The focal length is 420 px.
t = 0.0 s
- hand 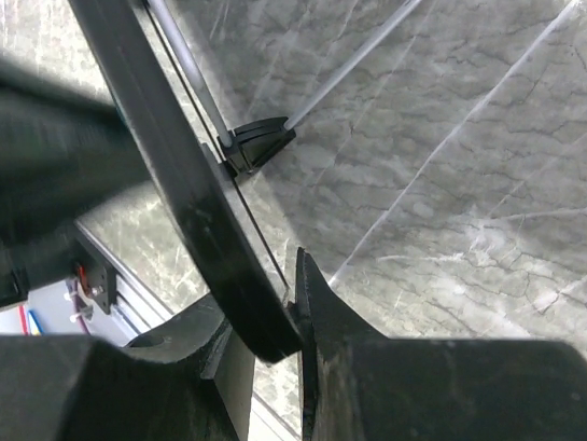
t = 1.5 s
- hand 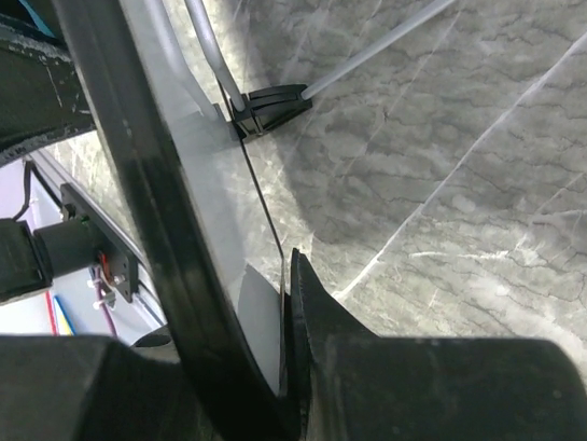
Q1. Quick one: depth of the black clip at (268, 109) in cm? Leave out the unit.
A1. 22.9

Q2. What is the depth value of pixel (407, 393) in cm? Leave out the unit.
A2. 3.2

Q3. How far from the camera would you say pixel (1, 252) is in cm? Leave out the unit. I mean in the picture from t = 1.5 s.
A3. 43.4

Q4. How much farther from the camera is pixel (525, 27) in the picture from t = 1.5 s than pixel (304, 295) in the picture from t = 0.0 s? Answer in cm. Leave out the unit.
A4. 4.4

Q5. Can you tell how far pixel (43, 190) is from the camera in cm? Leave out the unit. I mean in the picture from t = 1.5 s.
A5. 66.2

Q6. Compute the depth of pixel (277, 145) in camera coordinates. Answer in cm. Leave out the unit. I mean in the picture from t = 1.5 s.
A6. 25.4

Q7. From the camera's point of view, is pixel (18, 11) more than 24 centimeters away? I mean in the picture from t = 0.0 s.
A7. yep

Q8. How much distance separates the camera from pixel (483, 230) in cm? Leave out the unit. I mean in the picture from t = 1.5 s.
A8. 17.8

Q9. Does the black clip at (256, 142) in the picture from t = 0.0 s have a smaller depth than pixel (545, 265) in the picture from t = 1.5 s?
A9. nope

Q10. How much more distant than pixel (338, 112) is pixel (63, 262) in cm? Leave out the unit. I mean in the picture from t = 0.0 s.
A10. 30.0

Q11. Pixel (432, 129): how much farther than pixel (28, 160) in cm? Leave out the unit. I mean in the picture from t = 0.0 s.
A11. 4.0

